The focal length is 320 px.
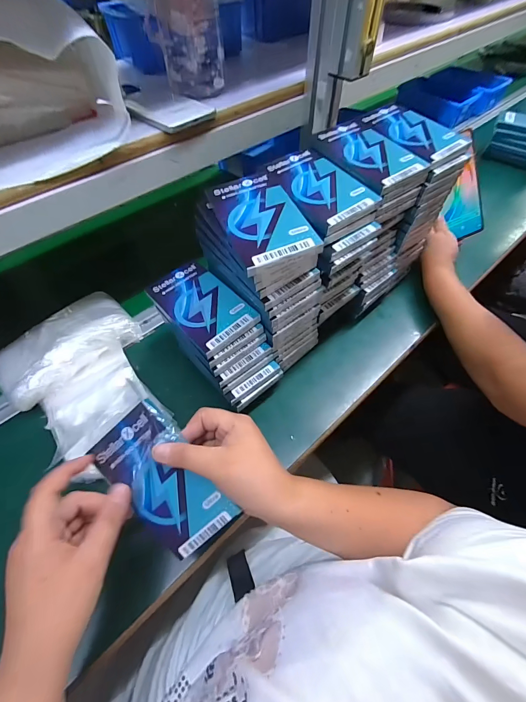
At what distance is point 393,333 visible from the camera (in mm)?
494

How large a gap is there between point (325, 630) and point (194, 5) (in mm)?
615

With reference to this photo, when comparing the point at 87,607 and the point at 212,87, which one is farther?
the point at 212,87

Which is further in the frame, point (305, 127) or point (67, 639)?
point (305, 127)

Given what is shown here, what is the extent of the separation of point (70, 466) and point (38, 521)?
0.045m

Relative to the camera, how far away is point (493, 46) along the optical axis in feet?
4.167

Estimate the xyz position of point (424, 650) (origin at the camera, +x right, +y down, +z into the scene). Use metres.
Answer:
(0.083, 0.153, 0.162)

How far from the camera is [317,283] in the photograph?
362 millimetres

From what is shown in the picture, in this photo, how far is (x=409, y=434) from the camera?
679 mm

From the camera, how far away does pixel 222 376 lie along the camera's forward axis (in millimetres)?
362

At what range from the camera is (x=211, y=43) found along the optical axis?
394mm

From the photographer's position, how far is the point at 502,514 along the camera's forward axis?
1.789 ft

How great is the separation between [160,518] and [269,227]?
0.959 ft

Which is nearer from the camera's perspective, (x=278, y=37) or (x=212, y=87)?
(x=212, y=87)

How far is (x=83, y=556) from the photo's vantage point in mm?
235

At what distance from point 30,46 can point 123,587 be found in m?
0.548

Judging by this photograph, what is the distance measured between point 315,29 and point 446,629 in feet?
1.995

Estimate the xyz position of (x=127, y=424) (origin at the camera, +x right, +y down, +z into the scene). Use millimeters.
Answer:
(-123, 67, 288)

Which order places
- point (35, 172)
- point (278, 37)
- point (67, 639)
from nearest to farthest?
point (67, 639) → point (35, 172) → point (278, 37)

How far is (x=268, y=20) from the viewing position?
1.878 ft

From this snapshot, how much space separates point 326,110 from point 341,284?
0.888 ft

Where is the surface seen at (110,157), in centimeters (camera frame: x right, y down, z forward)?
(-16.9, -21.4, 35.0)

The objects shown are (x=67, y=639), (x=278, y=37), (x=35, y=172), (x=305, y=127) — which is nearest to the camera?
(x=67, y=639)
